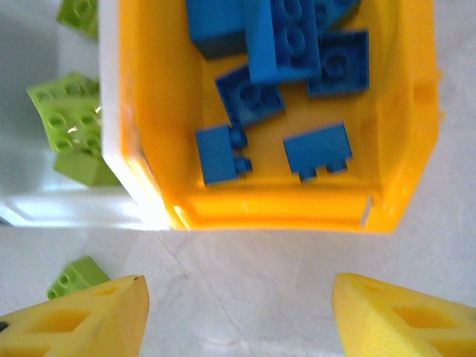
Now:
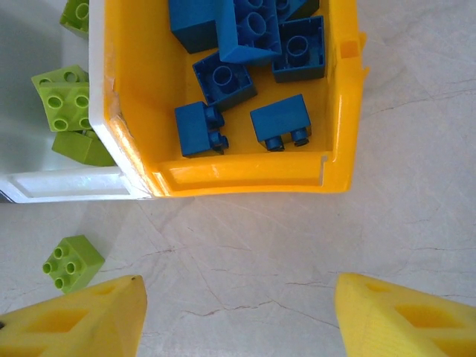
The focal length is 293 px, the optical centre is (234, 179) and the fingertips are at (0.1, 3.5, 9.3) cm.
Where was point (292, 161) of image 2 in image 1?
[332, 200]
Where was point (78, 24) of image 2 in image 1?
[76, 21]
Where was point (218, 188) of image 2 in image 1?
[245, 223]
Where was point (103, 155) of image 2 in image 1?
[111, 177]
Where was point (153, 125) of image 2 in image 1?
[173, 153]
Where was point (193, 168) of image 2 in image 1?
[220, 204]
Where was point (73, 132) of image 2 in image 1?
[76, 150]
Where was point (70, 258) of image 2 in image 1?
[77, 286]
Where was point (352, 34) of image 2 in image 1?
[428, 72]
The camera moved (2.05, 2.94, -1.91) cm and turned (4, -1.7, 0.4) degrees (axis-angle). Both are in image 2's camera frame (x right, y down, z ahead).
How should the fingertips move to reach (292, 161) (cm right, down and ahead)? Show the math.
In image 1: (332, 200)
Lens distortion: small
Corrected for the turn = (332, 200) rotated by (-4, 1.7, -0.4) degrees = (343, 220)
Shift in y = 220 − 161 = 59 px
Pixels from centre = 220 − 179 = 41 px
Depth = (focal length × move down − pixels from centre × move ahead) / shift = (293 × 2.94 − 41 × (-1.91)) / 59 = (861.42 − (-78.31)) / 59 = 939.73 / 59 = 15.9 cm
Right of the camera = (x − centre x) × depth / focal length = (292 − 234) × 15.9 / 293 = 3.1 cm
Down from the camera = (y − centre y) × depth / focal length = (161 − 179) × 15.9 / 293 = -1.0 cm
Offset = (right, down, depth) − fingertips = (3.1, -1.0, 15.9) − (0.1, 3.5, 9.3) = (3.0, -4.5, 6.6) cm
Between the fingers? no
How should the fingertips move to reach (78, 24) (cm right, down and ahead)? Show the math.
In image 1: (76, 21)
Lens distortion: small
Corrected for the turn = (76, 21) rotated by (-4, 1.7, -0.4) degrees = (91, 50)
Shift in y = 50 − 24 = 26 px
Pixels from centre = 50 − 179 = -129 px
Depth = (focal length × move down − pixels from centre × move ahead) / shift = (293 × 2.94 − (-129) × (-1.91)) / 26 = (861.42 − 246.39) / 26 = 615.03 / 26 = 23.7 cm
Right of the camera ≈ -12.8 cm
Down from the camera ≈ -12.7 cm
Offset = (right, down, depth) − fingertips = (-12.8, -12.7, 23.7) − (0.1, 3.5, 9.3) = (-12.9, -16.2, 14.4) cm
Between the fingers? no
